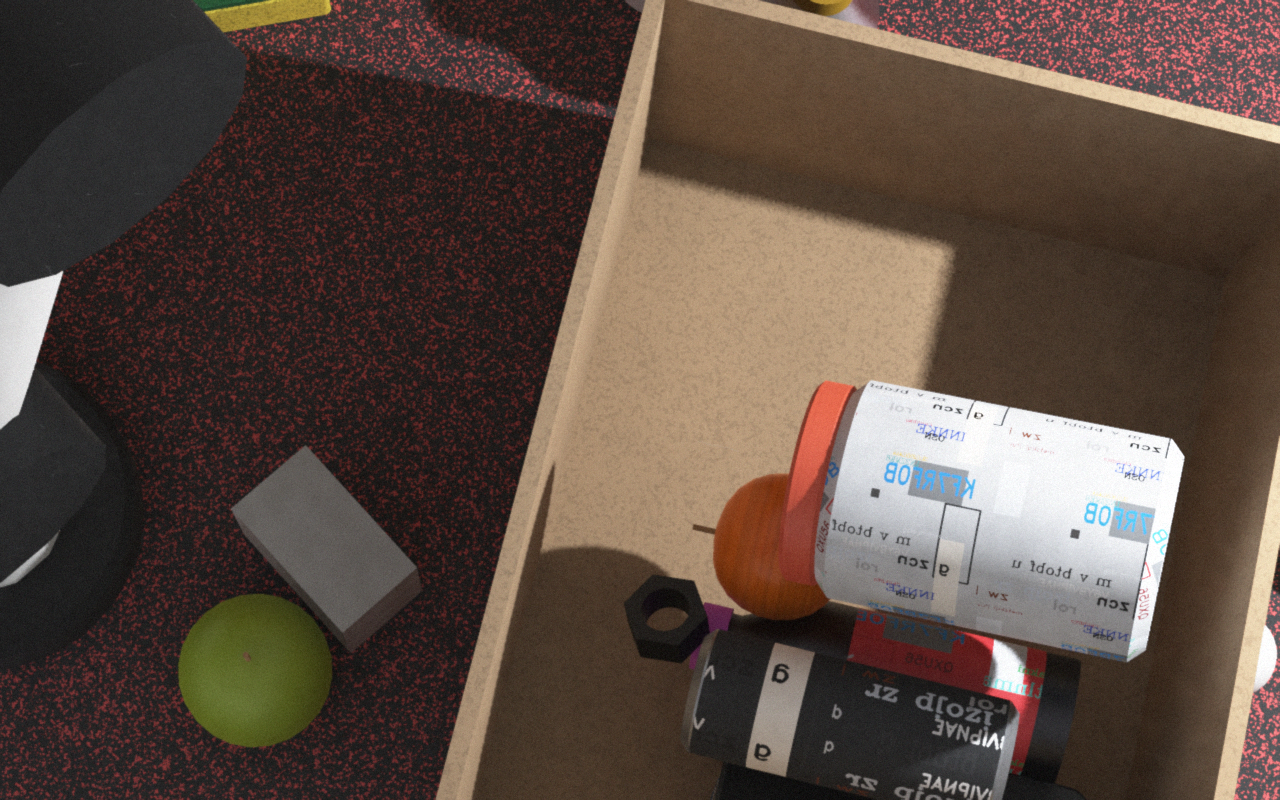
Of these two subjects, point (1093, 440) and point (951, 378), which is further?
point (951, 378)

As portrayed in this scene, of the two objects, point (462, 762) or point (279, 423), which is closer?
point (462, 762)

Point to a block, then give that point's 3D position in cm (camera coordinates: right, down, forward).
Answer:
(328, 548), at (-13.7, 6.5, 112.1)

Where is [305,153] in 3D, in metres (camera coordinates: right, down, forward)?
(-0.160, -0.118, 1.226)

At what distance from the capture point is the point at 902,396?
1.012 m

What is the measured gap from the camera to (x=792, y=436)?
3.926 ft

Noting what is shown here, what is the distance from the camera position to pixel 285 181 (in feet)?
4.009

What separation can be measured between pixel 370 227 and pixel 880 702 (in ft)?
1.153

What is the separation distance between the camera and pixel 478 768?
3.591 feet

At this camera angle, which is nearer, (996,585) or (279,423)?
(996,585)

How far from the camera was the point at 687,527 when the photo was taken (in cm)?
118.3

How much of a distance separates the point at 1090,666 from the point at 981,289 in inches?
7.32

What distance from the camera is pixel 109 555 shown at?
113.6 cm

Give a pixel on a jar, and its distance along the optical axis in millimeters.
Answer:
(980,516), 978 millimeters

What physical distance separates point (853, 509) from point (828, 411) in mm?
43

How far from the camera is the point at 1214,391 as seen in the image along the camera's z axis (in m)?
1.185

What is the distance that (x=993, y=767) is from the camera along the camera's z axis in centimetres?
103.5

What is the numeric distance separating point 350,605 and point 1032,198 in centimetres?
36.6

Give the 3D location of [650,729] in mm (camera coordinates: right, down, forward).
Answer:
(5, 149, 1158)
